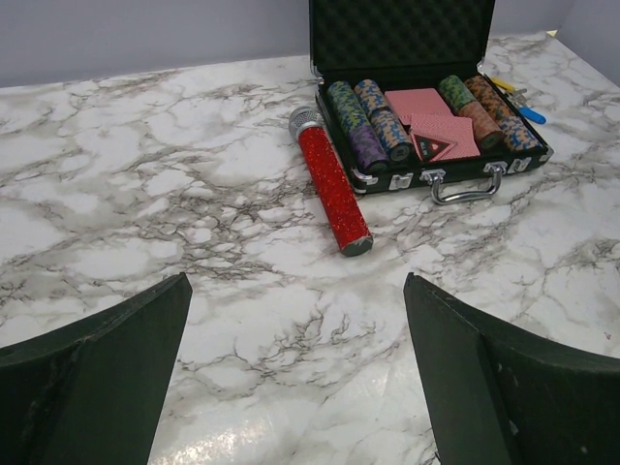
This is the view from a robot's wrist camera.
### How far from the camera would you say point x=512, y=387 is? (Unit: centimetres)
Measured from the camera, point x=512, y=387 is 7 cm away.

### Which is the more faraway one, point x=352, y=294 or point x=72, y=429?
In terms of distance to the camera, between point x=352, y=294 and point x=72, y=429 the larger belongs to point x=352, y=294.

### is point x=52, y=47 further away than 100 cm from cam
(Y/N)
N

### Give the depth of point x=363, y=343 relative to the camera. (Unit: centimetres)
As far as I can tell, point x=363, y=343 is 38 cm from the camera.

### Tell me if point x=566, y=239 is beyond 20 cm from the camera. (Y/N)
Y

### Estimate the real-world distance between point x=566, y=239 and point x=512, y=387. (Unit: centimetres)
As the crow flies, point x=566, y=239 to point x=512, y=387 is 51 cm.

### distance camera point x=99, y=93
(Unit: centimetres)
Seen from the camera, point x=99, y=93 lies at a depth of 57 cm.

